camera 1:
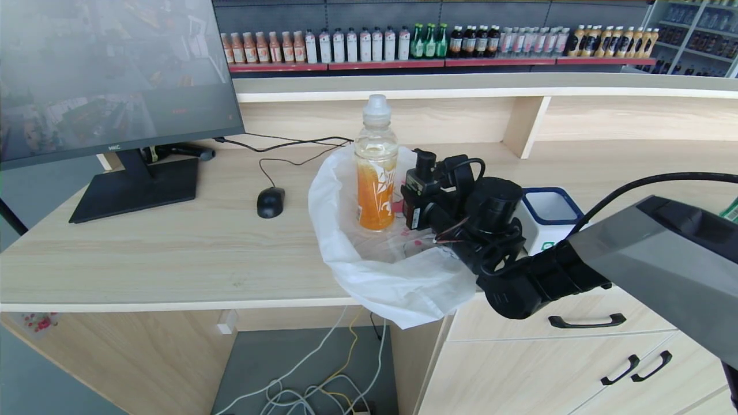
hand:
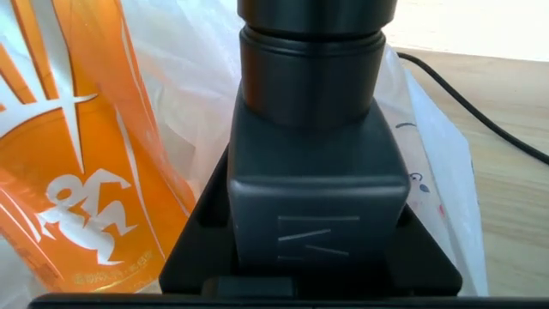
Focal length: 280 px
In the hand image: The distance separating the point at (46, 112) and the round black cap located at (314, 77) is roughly 0.068 m.
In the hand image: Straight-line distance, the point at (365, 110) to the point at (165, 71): 0.107 m.
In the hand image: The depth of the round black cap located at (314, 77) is 0.059 m.
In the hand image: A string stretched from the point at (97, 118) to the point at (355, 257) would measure 0.081 m.
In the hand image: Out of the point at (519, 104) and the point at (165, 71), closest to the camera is the point at (165, 71).
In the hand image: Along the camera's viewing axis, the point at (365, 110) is 0.070 m out.
